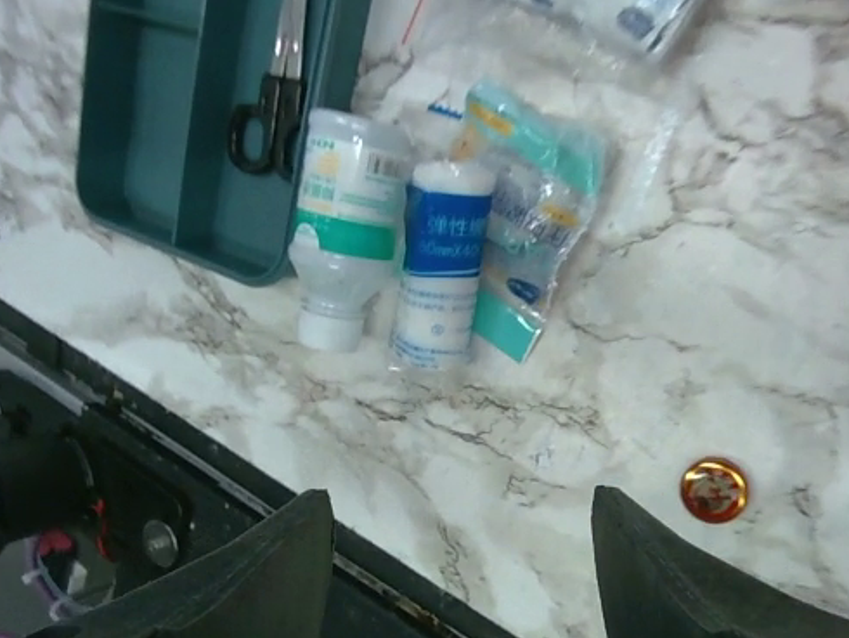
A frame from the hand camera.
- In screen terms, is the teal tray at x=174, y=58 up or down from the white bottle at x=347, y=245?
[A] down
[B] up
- B
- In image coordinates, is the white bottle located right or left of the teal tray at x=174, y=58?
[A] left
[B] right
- B
